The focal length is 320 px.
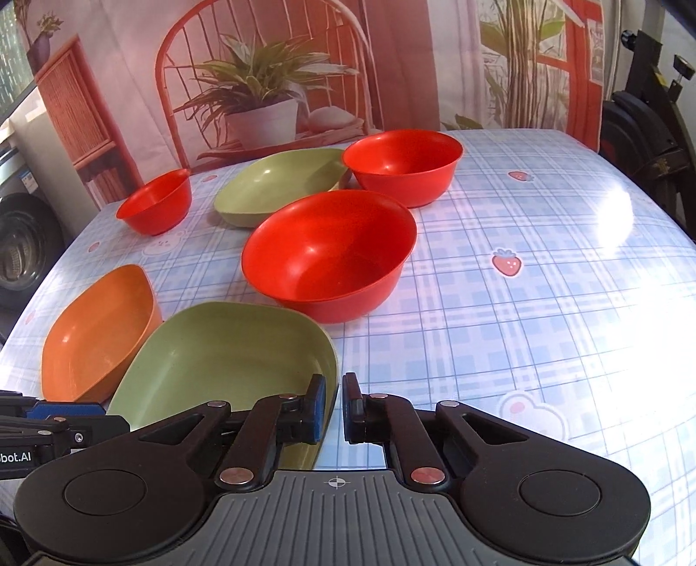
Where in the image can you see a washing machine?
(22, 244)

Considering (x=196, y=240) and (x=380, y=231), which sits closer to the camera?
(x=380, y=231)

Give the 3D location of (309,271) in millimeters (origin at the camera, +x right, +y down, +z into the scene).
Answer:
(-18, -26, 258)

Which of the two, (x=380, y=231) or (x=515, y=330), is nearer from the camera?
(x=515, y=330)

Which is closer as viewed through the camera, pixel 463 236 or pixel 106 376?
pixel 106 376

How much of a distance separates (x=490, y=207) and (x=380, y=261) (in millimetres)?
134

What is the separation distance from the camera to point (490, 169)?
0.328 m

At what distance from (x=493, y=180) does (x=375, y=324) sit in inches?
8.99

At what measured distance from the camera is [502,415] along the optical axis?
0.512ft

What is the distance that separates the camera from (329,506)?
0.161ft

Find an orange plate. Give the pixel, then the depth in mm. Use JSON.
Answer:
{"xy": [96, 335], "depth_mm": 269}

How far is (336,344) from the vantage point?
214 mm

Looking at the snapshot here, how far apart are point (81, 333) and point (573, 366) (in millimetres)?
434

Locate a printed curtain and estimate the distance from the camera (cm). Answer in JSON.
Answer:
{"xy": [270, 65], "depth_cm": 45.6}

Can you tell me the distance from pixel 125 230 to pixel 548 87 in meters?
0.803

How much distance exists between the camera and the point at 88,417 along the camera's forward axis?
135 mm

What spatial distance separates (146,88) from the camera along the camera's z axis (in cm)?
46.2

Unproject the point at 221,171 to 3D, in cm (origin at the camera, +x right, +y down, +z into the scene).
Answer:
(-18.5, -22.0, 48.8)

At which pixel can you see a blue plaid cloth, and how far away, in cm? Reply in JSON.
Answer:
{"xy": [522, 305], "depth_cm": 20.0}

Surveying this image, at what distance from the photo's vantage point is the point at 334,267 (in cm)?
25.6

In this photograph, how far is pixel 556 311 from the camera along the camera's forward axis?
189 mm
